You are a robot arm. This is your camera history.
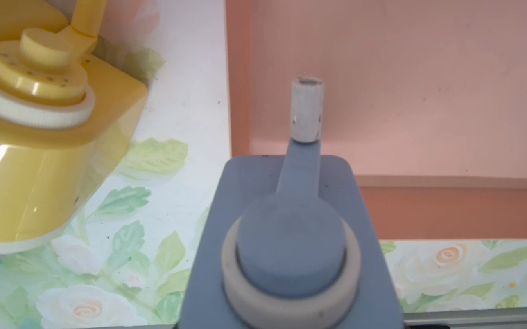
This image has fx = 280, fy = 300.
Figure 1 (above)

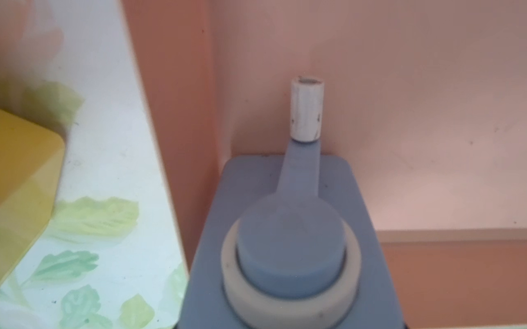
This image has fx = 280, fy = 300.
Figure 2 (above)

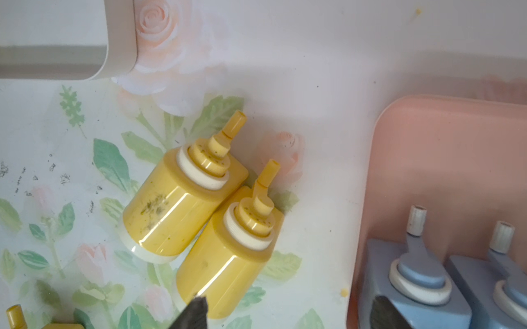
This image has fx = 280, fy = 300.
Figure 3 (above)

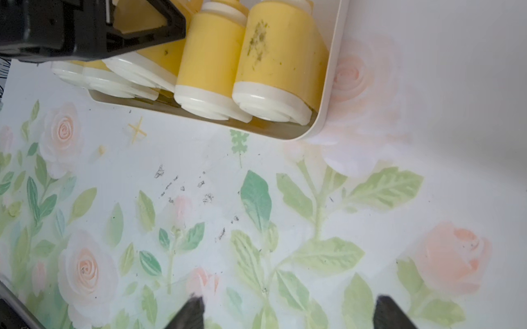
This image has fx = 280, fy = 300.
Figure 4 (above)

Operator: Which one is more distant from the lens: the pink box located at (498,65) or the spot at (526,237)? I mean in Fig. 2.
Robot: the spot at (526,237)
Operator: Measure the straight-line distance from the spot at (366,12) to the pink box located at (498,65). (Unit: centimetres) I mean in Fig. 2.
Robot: about 5.8 cm
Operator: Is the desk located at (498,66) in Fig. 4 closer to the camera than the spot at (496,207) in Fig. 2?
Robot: no
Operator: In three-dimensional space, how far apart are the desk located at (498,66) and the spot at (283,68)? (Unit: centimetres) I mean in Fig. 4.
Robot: about 15.2 cm
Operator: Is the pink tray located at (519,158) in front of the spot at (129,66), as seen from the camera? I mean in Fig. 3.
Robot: yes
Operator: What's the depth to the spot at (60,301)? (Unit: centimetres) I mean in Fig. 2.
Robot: about 19.4 cm
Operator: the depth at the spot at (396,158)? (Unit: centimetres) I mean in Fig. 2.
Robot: about 12.2 cm
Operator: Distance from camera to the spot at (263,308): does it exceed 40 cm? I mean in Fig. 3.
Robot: no
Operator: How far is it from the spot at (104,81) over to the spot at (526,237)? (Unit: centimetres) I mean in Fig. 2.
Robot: about 23.5 cm
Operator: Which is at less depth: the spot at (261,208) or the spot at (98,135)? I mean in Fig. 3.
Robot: the spot at (261,208)
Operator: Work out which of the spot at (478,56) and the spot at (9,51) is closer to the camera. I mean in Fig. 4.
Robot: the spot at (9,51)
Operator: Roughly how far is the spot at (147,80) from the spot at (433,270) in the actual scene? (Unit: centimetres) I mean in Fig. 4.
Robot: about 25.0 cm
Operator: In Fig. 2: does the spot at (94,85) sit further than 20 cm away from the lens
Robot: no
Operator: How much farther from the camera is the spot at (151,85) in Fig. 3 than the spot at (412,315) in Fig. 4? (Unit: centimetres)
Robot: 5.2 cm
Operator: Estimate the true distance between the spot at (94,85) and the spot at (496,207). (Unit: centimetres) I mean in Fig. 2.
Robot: about 19.9 cm
